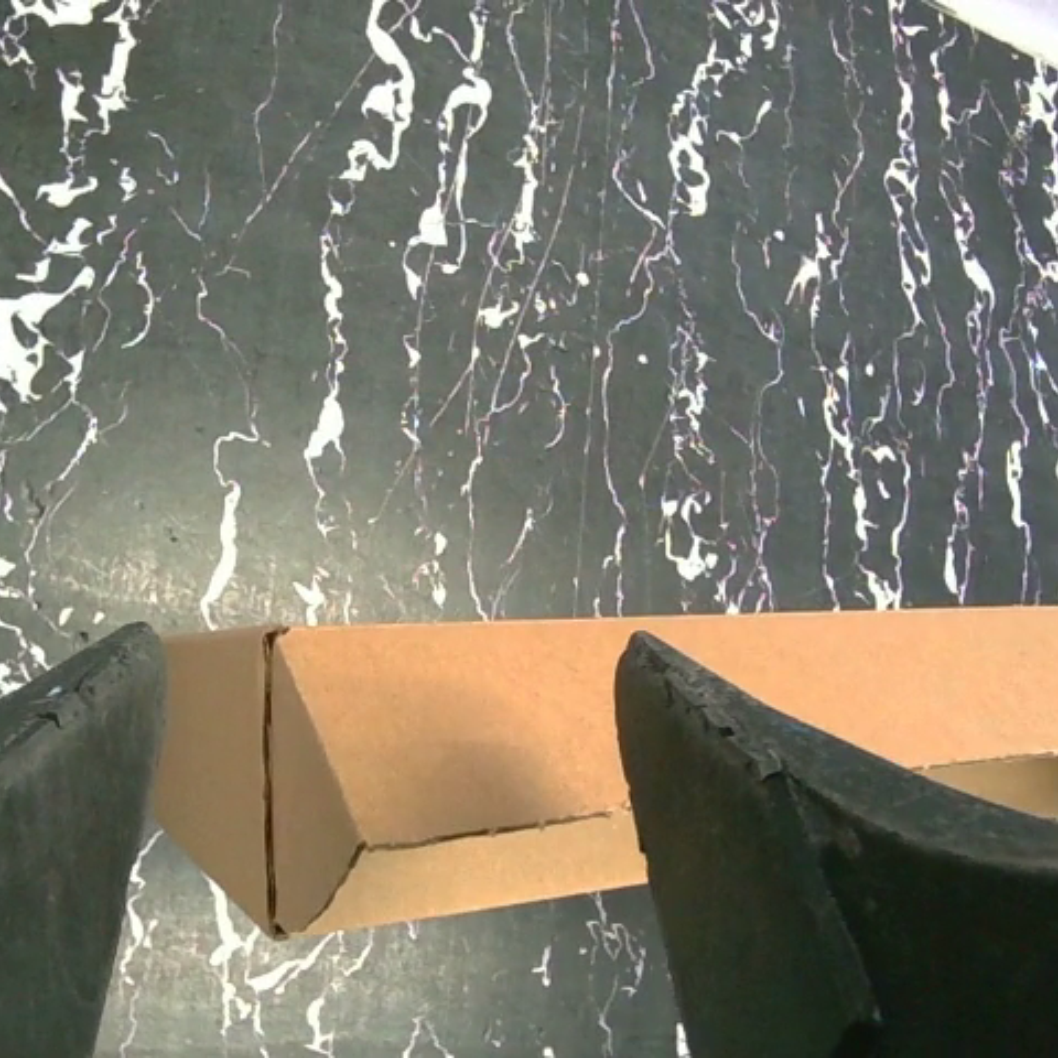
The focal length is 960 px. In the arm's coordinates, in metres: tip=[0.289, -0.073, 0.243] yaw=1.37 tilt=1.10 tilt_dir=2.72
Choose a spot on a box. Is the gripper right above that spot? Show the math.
Box: at (389, 787)
Going straight down, the gripper lands at: (315, 661)
Offset right in the image ≈ 0.005 m
Offset up in the image ≈ -0.021 m
Image right, in the arm's axes = (cos(yaw), sin(yaw)) = (cos(1.37), sin(1.37)) = (0.199, 0.980)
Image up, in the arm's axes = (-sin(yaw), cos(yaw)) = (-0.980, 0.199)
Move = offset right * image right + offset up * image up = 0.005 * (0.199, 0.980) + (-0.021) * (-0.980, 0.199) = (0.022, 0.001) m
Goal = tip + move = (0.289, -0.073) + (0.022, 0.001) = (0.311, -0.072) m
Length of the move = sqrt(0.022^2 + 0.001^2) = 0.022 m
Lined up (within 0.02 m)? 0.022 >= 0.02, so no
